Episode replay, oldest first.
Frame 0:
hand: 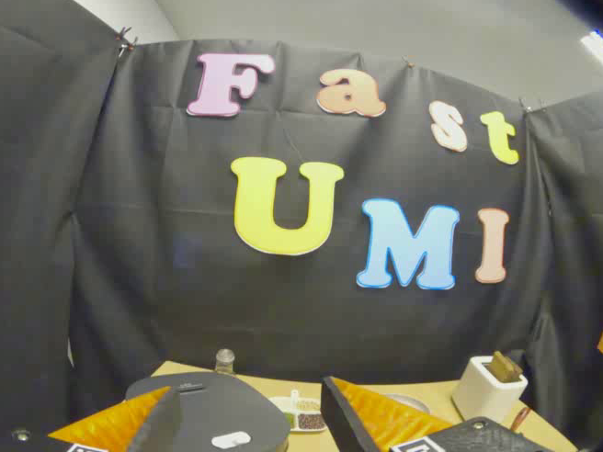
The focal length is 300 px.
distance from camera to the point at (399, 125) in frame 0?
0.932 m
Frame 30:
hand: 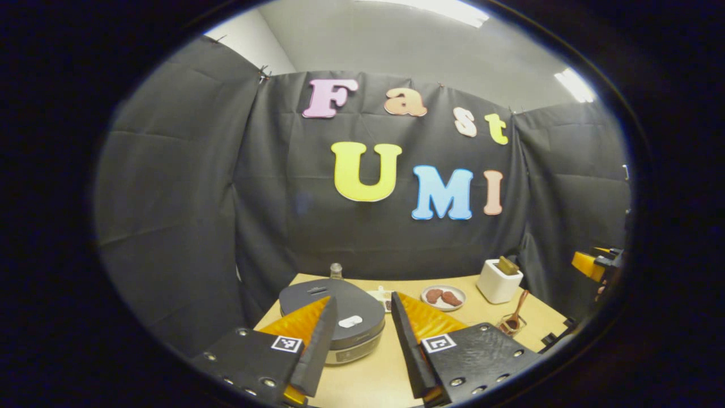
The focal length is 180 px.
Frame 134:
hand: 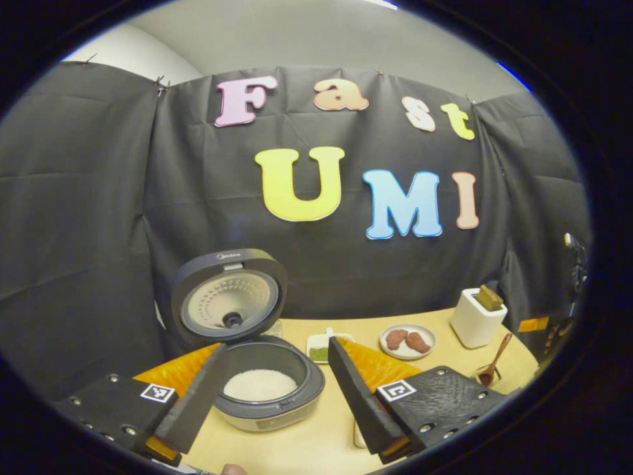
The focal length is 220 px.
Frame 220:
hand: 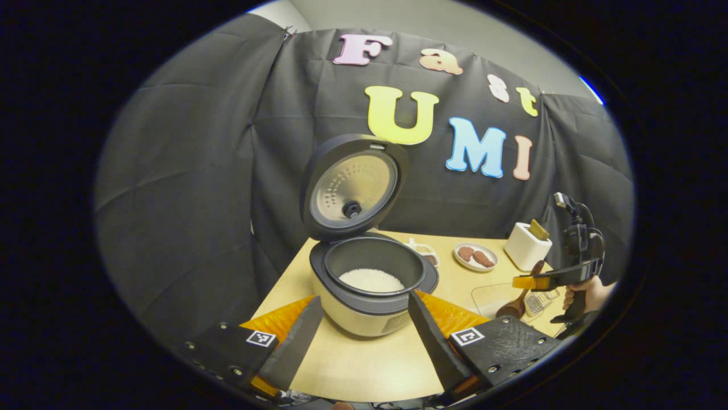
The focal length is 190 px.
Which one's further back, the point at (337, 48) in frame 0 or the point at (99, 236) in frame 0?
The point at (337, 48) in frame 0
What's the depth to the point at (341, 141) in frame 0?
0.942 m
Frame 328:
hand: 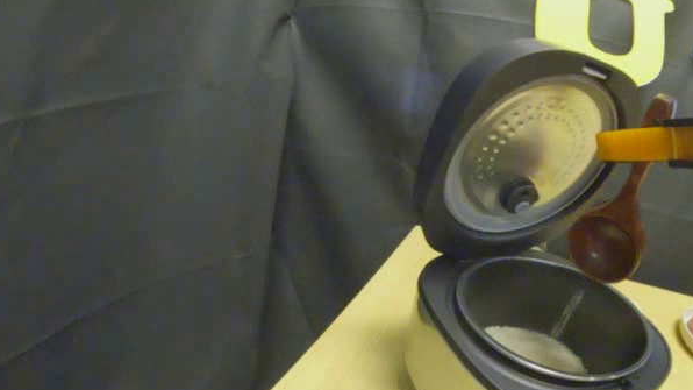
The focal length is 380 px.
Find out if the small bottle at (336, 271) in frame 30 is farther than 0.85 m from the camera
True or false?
False
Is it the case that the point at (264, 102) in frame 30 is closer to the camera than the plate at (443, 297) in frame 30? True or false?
False
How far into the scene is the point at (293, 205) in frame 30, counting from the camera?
0.864 m
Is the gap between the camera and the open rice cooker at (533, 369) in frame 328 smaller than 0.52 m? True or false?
True
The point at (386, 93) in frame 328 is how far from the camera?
0.833 m
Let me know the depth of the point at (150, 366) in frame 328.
0.648 m
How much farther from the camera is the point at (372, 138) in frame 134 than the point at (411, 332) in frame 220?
0.472 m
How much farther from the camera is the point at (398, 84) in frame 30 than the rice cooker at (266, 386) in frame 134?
0.442 m
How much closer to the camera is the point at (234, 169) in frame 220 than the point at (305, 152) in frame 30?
0.233 m
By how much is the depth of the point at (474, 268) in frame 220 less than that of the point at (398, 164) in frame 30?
0.309 m
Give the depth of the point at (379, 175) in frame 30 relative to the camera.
0.908 m
